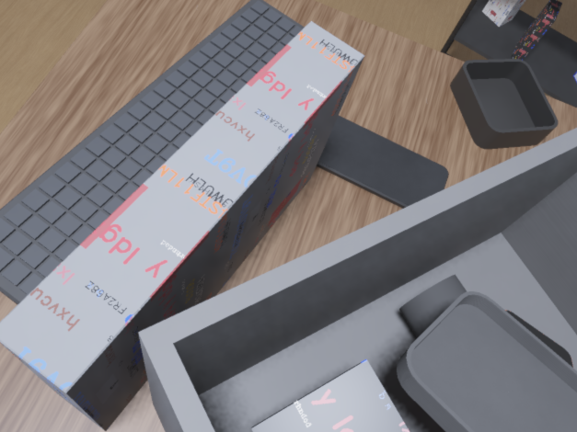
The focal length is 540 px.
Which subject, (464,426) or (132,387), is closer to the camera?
(464,426)

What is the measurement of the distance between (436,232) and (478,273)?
0.219m

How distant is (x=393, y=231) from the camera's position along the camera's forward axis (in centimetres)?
29.2

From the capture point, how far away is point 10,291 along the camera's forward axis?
0.439 meters

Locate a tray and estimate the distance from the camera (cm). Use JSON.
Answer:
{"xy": [502, 103], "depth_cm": 66.3}

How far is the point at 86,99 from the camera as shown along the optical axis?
553mm

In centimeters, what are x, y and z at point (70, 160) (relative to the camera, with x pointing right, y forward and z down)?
(-20.2, 50.1, -5.2)

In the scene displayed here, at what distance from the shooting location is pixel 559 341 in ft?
1.728

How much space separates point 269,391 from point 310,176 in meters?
0.216

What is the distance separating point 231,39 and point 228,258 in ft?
0.974

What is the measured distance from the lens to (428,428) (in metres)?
0.463

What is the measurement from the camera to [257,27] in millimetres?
625

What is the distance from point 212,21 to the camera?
63.6cm

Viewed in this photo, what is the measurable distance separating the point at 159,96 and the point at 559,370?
435 millimetres

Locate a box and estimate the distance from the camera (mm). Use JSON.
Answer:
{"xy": [181, 229], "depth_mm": 309}

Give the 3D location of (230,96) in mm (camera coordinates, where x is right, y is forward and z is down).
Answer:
(-61, 568, -126)

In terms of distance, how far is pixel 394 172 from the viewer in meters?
0.576

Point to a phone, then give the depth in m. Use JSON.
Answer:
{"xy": [380, 164], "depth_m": 0.577}

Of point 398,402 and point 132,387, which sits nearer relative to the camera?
point 132,387

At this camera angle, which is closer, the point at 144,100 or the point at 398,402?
the point at 398,402
